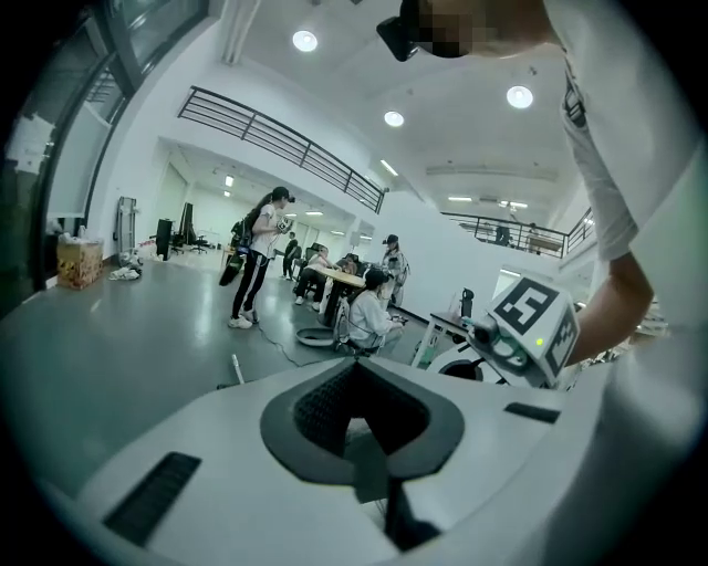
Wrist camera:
Input: Find the distance between the surface at [471, 184] and the surface at [379, 216].
Output: That's roughly 5.22 m.
Input: In this image, is the surface at [379, 216] over 3.5 m away from the camera? (Y/N)
Output: Y
Input: In three-dimensional space, how far apart are the surface at [311, 337] and the surface at [206, 221]?
Output: 8.09 m or so.
Input: I need to know which is nearer the camera, the surface at [206, 221] or the surface at [290, 301].
Output: The surface at [290, 301] is nearer the lens.
Input: Which is closer to where the photo was taken from, the surface at [221, 209] or the surface at [415, 239]?
Output: It looks like the surface at [415, 239] is nearer.
Input: am i right that the surface at [311, 337] is further from camera than the surface at [471, 184]
(Y/N)
Output: N
Input: Taking depth into account, what's the distance between the surface at [290, 301] and the surface at [221, 209]?
Output: That's roughly 6.92 m.
